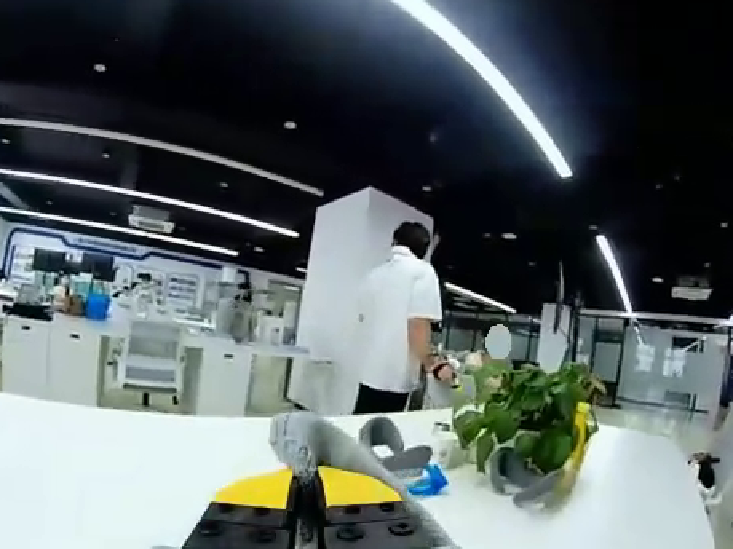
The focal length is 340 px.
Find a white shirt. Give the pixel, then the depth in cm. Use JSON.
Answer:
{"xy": [395, 316], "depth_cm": 180.0}

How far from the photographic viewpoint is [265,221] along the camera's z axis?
5.365m

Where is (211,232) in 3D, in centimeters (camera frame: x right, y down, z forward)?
(-269.4, -80.2, 551.7)

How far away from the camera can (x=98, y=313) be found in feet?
7.787

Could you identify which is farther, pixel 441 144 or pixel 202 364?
pixel 441 144

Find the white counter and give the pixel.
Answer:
[13,501]

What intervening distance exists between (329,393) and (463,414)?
2.694 metres

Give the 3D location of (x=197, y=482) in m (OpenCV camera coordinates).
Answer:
(-0.267, 0.335, 0.422)

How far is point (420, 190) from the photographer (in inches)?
152.51

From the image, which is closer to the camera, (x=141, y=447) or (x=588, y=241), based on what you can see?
(x=141, y=447)

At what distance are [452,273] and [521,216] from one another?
6.654 ft

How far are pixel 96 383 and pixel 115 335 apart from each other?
0.381 m

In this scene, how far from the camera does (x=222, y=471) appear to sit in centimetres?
48.9

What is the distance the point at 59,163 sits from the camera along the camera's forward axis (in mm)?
3128

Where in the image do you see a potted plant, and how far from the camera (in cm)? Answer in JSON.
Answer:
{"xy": [530, 414], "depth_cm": 61.9}

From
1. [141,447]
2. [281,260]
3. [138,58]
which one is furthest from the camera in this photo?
[281,260]

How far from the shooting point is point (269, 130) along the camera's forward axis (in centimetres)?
308.5

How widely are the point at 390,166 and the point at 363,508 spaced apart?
366.6cm

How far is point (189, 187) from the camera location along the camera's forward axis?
4311 mm

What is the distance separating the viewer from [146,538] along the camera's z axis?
0.790ft
